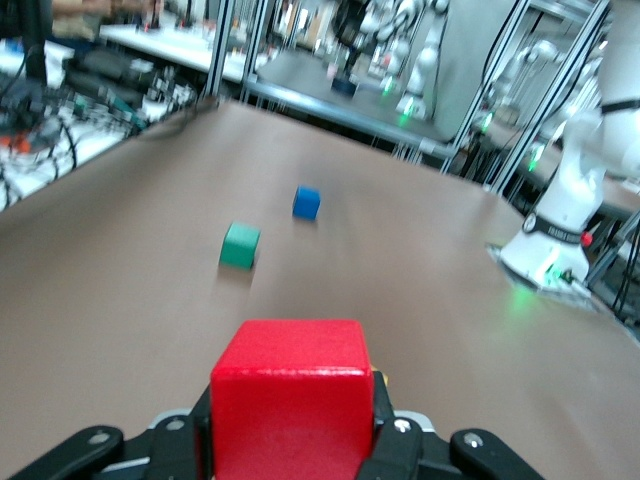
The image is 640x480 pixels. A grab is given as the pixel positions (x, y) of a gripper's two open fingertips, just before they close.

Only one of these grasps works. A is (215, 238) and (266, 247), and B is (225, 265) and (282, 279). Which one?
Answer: A

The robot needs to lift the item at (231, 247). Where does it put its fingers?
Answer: [[217, 243], [260, 255]]

